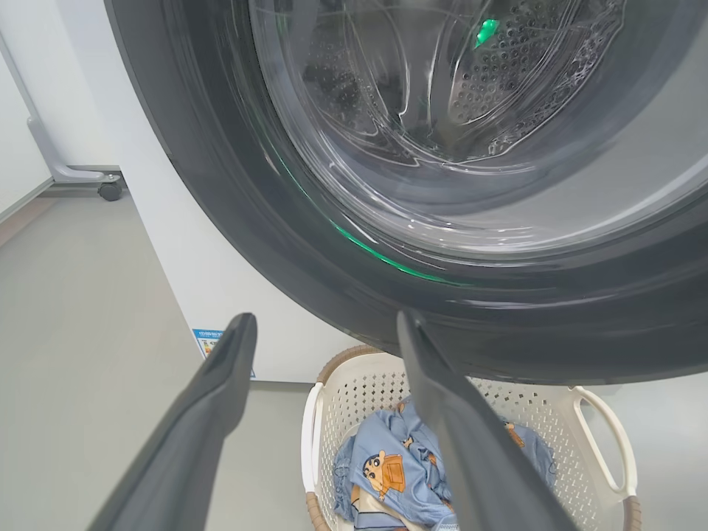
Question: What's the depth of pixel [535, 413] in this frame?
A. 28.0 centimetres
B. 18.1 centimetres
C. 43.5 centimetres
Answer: C. 43.5 centimetres

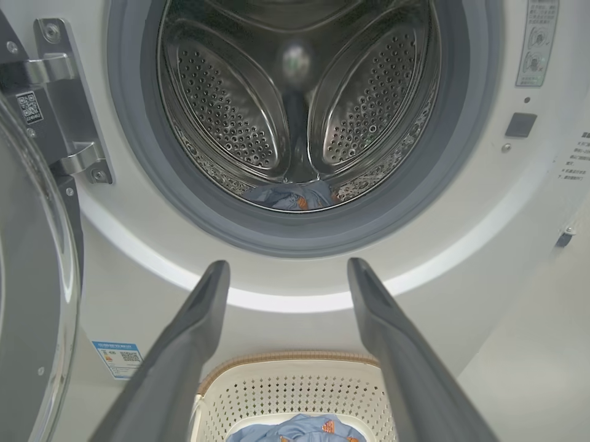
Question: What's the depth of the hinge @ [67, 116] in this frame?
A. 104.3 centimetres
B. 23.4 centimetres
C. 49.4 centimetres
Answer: B. 23.4 centimetres

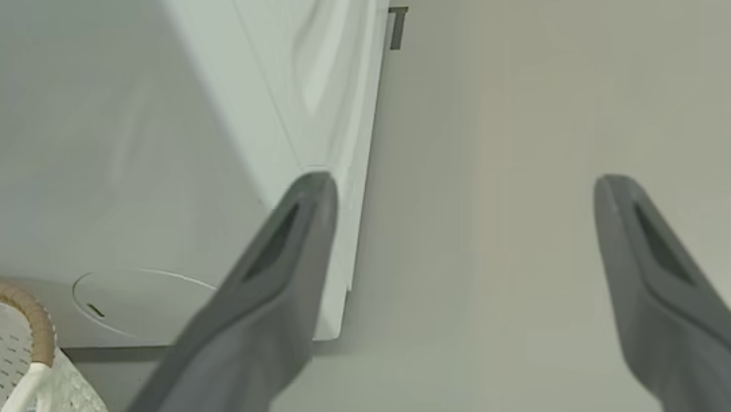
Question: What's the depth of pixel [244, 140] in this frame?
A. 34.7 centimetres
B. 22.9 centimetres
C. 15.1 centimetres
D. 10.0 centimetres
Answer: A. 34.7 centimetres

